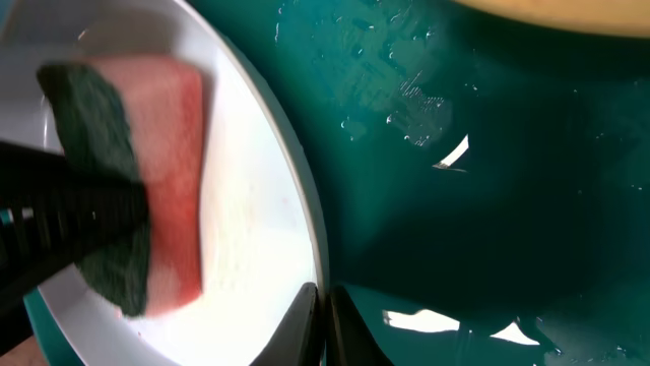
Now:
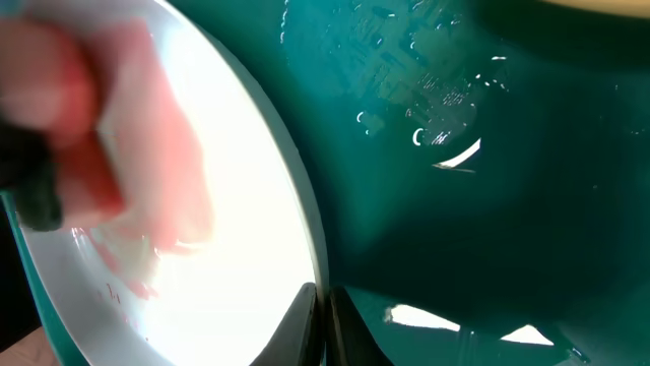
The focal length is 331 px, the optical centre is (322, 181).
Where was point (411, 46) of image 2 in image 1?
[390, 56]
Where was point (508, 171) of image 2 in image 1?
[483, 174]
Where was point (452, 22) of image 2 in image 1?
[427, 34]
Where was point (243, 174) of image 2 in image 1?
[232, 180]
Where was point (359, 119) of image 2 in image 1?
[343, 125]
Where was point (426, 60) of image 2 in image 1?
[403, 69]
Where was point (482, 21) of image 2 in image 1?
[456, 33]
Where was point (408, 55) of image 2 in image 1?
[387, 65]
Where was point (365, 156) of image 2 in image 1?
[348, 161]
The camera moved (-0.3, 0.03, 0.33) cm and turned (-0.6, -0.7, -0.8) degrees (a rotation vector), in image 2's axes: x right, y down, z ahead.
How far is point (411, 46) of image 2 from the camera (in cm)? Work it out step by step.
In image 1: (390, 56)
Lens distortion: small
With the camera's turn undone = (390, 56) rotated by (0.6, 0.7, 0.8) degrees = (396, 53)
Disparity in x = 396 − 411 = -15 px
Pixels from centre = 396 − 322 = 74 px
Depth = (focal length × move right − pixels from centre × move ahead) / disparity = (331 × (-0.3) − 74 × 0.33) / (-15) = (-99.3 − 24.42) / (-15) = -123.72 / (-15) = 8.2 cm
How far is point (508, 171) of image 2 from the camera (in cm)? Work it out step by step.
In image 1: (483, 174)
Lens distortion: small
With the camera's turn undone = (483, 174) rotated by (0.6, 0.7, 0.8) degrees = (488, 173)
Disparity in x = 488 − 508 = -20 px
Pixels from centre = 488 − 322 = 166 px
Depth = (focal length × move right − pixels from centre × move ahead) / disparity = (331 × (-0.3) − 166 × 0.33) / (-20) = (-99.3 − 54.78) / (-20) = -154.08 / (-20) = 7.7 cm
